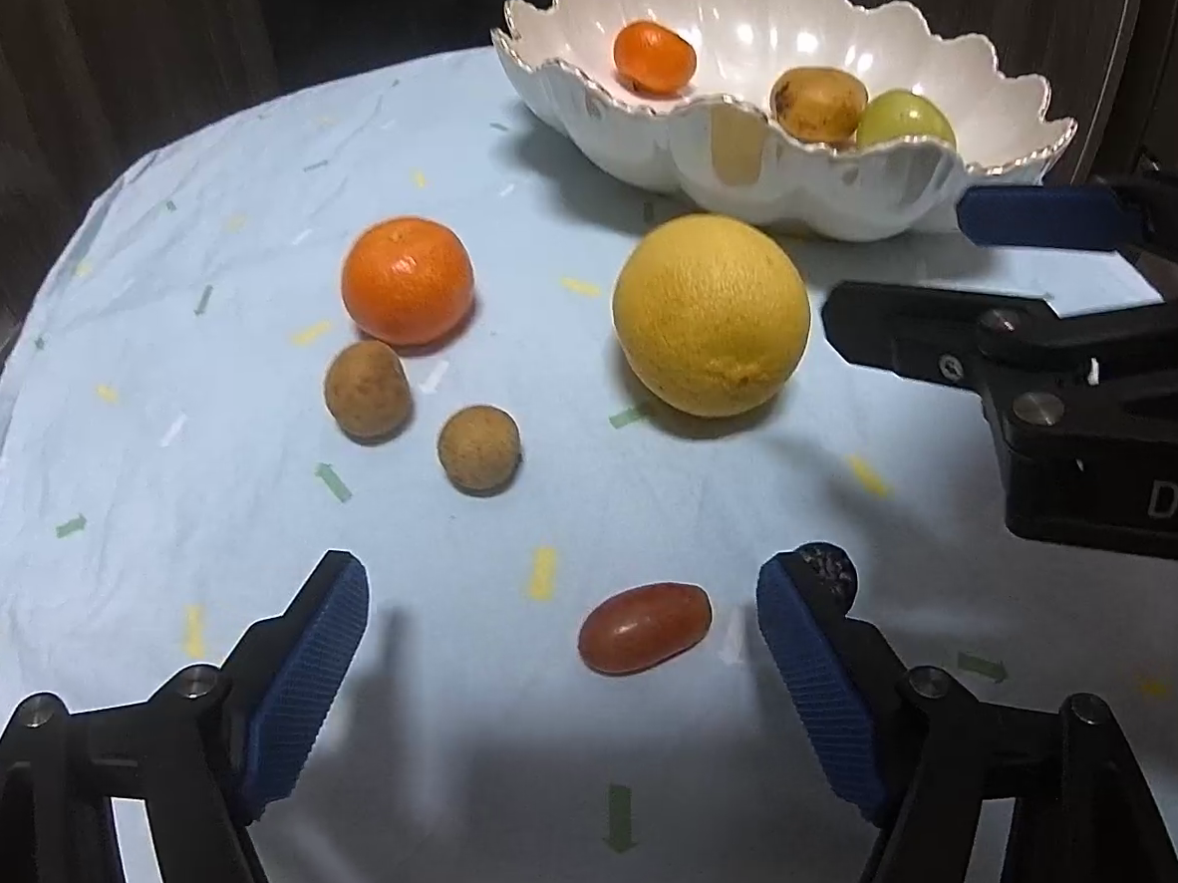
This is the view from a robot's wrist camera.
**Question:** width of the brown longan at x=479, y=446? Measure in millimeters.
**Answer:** 22

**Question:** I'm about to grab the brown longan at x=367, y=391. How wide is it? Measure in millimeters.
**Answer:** 25

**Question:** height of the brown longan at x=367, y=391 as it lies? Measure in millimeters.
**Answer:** 20

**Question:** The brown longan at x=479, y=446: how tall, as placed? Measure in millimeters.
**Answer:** 16

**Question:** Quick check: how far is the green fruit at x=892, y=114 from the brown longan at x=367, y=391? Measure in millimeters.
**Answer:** 234

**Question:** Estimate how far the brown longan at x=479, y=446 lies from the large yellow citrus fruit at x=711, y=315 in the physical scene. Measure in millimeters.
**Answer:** 66

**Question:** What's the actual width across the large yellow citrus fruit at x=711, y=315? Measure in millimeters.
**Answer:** 54

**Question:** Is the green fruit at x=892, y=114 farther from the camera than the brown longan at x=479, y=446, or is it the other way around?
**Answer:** green fruit

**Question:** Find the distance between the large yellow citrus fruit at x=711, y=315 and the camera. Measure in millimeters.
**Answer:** 145

